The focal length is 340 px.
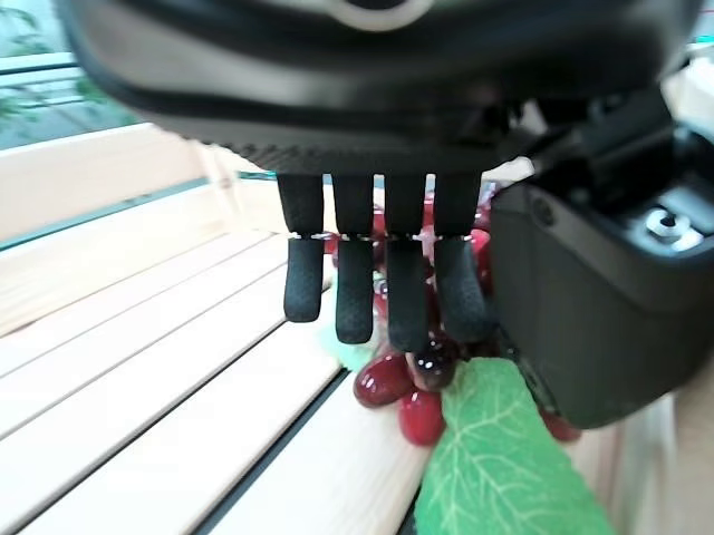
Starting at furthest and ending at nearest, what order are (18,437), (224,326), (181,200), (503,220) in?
(181,200)
(224,326)
(18,437)
(503,220)

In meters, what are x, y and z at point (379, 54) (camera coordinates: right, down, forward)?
(0.001, -0.035, 0.052)

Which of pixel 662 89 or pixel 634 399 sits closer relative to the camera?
pixel 662 89

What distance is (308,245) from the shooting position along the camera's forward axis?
138mm

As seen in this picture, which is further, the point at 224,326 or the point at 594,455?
the point at 224,326

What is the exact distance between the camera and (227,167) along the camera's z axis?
0.381m

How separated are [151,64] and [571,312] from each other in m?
0.109

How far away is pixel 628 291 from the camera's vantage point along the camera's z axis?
80 mm

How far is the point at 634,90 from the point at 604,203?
31mm

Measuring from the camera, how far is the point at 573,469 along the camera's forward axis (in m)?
0.090

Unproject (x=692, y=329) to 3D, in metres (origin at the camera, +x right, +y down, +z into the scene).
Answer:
(0.075, 0.012, 0.079)

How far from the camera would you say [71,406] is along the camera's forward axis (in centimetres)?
20.8

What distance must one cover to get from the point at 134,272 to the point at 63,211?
0.269 ft

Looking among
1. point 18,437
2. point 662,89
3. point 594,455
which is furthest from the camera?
point 18,437

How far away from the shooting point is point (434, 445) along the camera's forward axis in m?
0.148

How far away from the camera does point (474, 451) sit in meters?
0.109

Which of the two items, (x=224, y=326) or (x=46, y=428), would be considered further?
(x=224, y=326)

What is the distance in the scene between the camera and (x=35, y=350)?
263 millimetres

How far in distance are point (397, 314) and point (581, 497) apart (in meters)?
0.074

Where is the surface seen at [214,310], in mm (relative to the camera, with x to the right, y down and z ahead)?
(-136, 26, 289)

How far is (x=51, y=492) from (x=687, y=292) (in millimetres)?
261

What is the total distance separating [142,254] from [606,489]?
1.398 feet

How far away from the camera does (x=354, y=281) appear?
0.134 metres
